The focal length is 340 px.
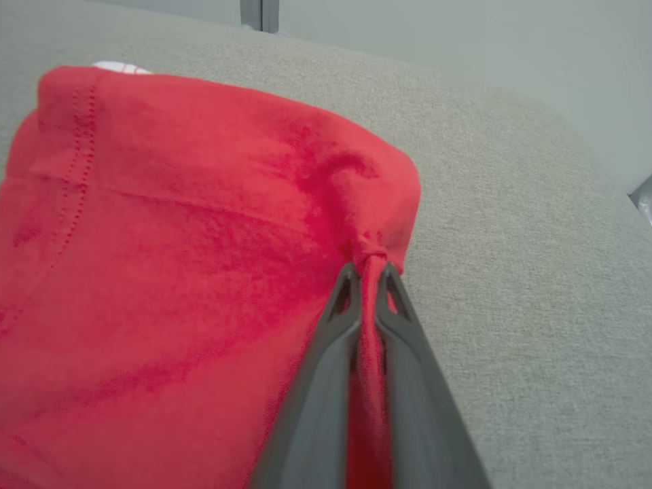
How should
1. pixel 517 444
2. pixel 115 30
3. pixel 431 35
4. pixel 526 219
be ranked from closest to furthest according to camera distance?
pixel 517 444
pixel 526 219
pixel 115 30
pixel 431 35

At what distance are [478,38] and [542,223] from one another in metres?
0.548

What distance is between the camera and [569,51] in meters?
0.584

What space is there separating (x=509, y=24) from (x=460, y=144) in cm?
49.8

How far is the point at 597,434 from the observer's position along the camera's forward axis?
0.476ft

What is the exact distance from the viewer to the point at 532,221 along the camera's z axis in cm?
22.2

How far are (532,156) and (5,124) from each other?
37.2 centimetres

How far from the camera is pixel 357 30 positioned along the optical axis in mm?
629

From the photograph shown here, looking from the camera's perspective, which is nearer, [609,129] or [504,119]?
[504,119]

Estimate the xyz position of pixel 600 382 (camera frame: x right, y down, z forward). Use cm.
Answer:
(14.3, 7.2, 16.0)

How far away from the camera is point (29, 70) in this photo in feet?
0.776

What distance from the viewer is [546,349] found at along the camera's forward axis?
16.6 centimetres

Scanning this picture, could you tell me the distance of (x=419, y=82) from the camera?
325 mm

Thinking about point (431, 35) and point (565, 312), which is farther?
point (431, 35)

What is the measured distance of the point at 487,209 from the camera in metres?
0.221

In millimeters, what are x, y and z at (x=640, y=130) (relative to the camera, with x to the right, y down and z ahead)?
(678, -249, 652)

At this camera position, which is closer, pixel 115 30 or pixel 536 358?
pixel 536 358

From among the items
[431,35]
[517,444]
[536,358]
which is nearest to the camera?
[517,444]

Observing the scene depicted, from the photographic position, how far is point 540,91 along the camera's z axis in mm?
647

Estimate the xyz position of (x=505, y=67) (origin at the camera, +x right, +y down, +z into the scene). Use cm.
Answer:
(35.5, -35.0, 62.8)

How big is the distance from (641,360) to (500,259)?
94 millimetres

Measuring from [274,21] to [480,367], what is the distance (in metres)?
0.706

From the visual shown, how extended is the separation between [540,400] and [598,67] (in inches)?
29.15
